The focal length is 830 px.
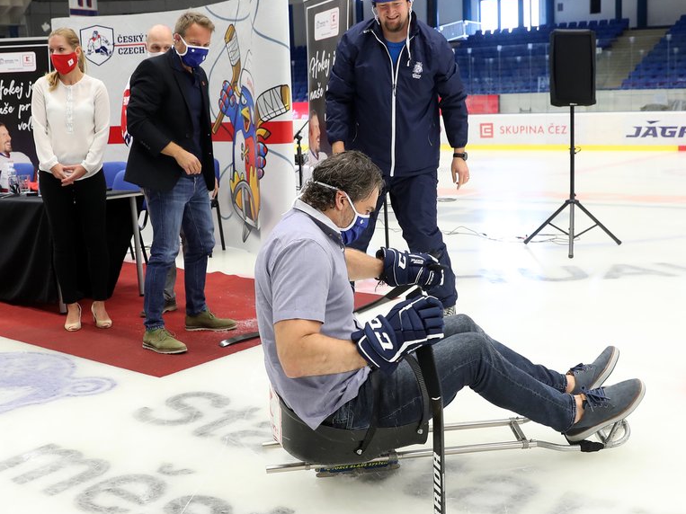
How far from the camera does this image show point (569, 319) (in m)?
4.01

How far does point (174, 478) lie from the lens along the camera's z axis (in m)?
2.44

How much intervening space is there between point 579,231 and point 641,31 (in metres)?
16.3

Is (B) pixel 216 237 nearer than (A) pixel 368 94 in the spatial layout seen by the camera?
No

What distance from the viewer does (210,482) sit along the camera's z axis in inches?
94.9

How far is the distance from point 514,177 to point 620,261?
18.3 feet

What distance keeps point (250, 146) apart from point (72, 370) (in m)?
2.81

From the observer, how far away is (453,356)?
2.12 m

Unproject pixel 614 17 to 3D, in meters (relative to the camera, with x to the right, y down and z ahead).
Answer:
(7.25, -6.40, 21.98)

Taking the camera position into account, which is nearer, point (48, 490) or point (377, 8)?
point (48, 490)

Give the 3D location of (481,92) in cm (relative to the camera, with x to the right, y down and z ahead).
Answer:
(260, -309, 1553)

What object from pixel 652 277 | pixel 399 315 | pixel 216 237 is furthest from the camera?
pixel 216 237

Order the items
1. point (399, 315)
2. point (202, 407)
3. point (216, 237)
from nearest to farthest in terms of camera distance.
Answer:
point (399, 315) < point (202, 407) < point (216, 237)

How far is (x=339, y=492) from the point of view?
230 cm

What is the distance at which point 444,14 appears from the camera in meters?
24.8

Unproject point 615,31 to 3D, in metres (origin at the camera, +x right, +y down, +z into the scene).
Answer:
(6.97, -5.79, 21.07)

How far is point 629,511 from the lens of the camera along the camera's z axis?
2.12 metres

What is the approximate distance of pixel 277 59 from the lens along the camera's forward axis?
5572 millimetres

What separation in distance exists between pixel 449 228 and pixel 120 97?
10.1ft

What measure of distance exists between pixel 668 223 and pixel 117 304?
4520 mm

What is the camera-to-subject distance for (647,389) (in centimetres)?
303

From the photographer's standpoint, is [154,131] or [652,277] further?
[652,277]

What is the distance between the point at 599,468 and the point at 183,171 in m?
2.12
